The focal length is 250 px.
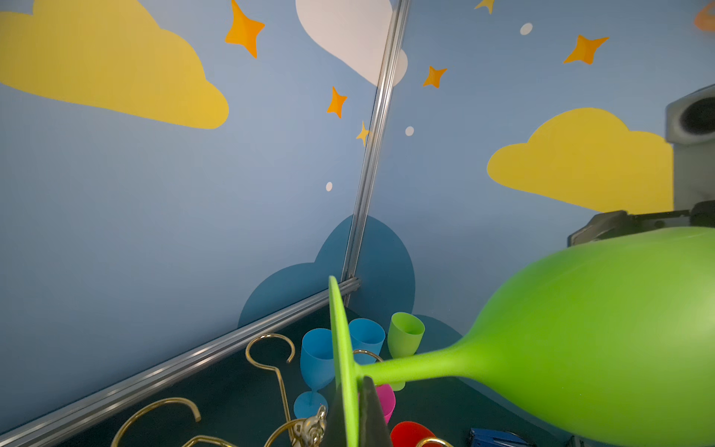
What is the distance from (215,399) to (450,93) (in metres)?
0.855

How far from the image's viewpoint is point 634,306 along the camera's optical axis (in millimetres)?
87

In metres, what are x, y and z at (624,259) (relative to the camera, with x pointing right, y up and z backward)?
(0.105, -0.004, -0.096)

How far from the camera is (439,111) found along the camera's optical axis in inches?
26.18

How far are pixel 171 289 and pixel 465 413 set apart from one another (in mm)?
698

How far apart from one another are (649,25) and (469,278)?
21.72 inches

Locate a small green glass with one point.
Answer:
[404,334]

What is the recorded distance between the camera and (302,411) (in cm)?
52.9

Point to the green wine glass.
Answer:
(600, 328)

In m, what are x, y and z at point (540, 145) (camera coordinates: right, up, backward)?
(0.421, 0.215, -0.560)

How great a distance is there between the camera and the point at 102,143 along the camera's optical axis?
1.064 ft

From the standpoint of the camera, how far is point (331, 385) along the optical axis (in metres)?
0.592

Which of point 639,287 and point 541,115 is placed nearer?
point 639,287

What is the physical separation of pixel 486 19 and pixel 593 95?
279 mm

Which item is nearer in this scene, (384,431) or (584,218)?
(384,431)

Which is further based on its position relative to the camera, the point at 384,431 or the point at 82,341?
the point at 82,341

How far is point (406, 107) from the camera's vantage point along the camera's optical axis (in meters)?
0.712

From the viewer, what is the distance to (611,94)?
0.488 m

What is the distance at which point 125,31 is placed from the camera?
30.7cm
